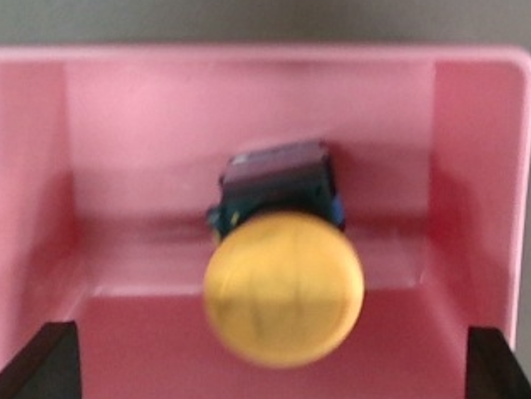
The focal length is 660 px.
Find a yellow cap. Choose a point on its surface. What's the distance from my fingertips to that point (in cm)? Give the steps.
Where the fingertips would meet: pixel (279, 343), depth ≈ 16.4 cm
Yellow cap: pixel (281, 275), depth ≈ 15.5 cm
Forward = object depth - fingertip depth = 15.5 - 16.4 = -0.9 cm
Right of the fingertips ≈ 0.1 cm
Down from the fingertips ≈ -1.9 cm
Straight-line distance = sqrt(forward^2 + right^2 + down^2) = sqrt((-0.9)^2 + 0.1^2 + (-1.9)^2) = 2.1 cm
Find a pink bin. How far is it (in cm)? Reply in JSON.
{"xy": [85, 152], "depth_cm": 22.5}
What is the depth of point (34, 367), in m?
0.13
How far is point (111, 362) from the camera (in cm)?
20.9
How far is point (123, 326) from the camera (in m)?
0.22
